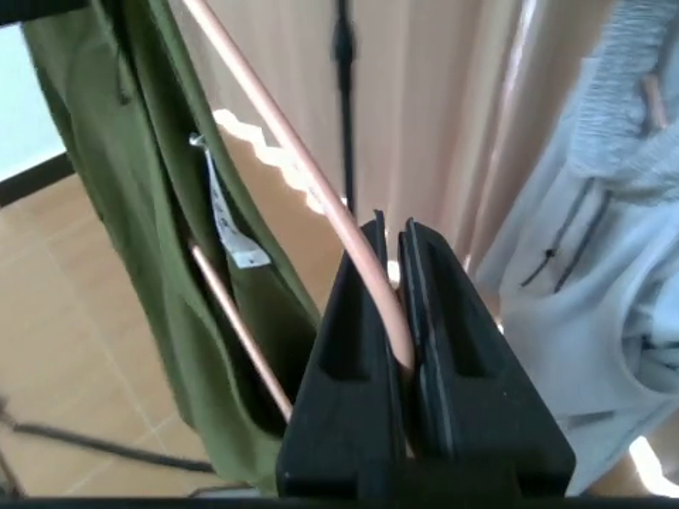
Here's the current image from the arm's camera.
**Question:** In the actual world, pixel (583, 406) is how far from pixel (108, 291), in cm?
**Answer:** 146.0 cm.

**Question:** From where this photo was taken, how far away is pixel (583, 406), in cm?
**Answer:** 36.2 cm.

**Question:** Depth reading at pixel (628, 183), in cm?
**Answer:** 29.3 cm.

**Question:** Find the distance between pixel (546, 43) and pixel (628, 183). Answer in cm.
**Answer:** 48.1 cm.

**Question:** From where this photo was taken, how far away is pixel (92, 423), in cm?
**Answer:** 123.5 cm.

**Question:** Depth estimate for pixel (570, 403), please. Answer in cm.
**Answer:** 38.7 cm.

**Question:** Can you see whether pixel (599, 156) or pixel (546, 43) is farther from the camera?
**Answer:** Pixel (546, 43).

